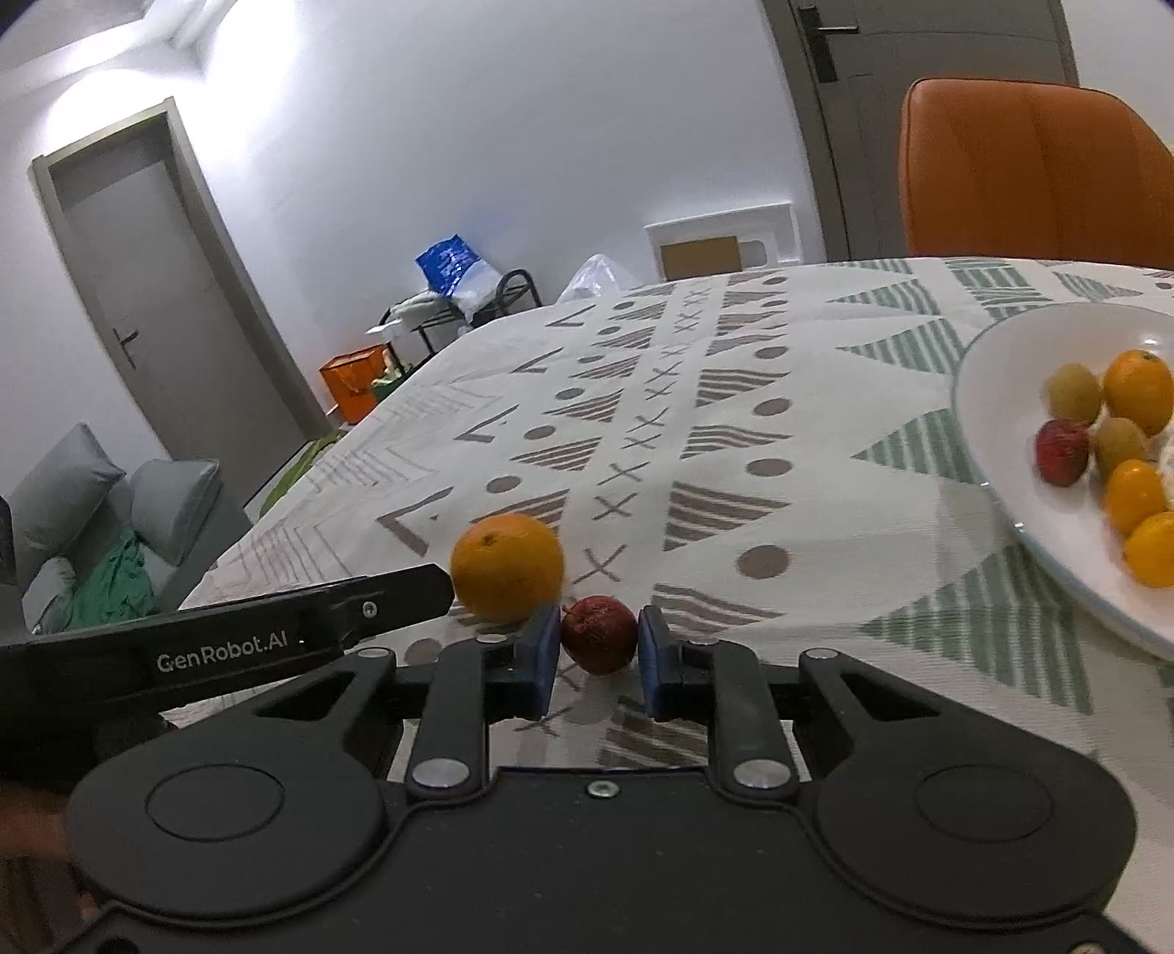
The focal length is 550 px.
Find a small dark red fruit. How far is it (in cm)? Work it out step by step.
Pixel: (597, 632)
Edges: (599, 595), (599, 675)
Apparent size = 675 − 595 = 80 px
Real size ≈ 2.0 cm
Distance = focal length × real size / apparent size = 550 × 2.0 / 80 = 13.8 cm
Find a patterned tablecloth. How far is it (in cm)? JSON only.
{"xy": [734, 411], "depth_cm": 25.9}
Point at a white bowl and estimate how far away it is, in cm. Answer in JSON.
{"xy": [982, 440], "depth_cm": 14.9}
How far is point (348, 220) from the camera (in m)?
1.882
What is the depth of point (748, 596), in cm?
17.5
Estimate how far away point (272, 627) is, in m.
0.115
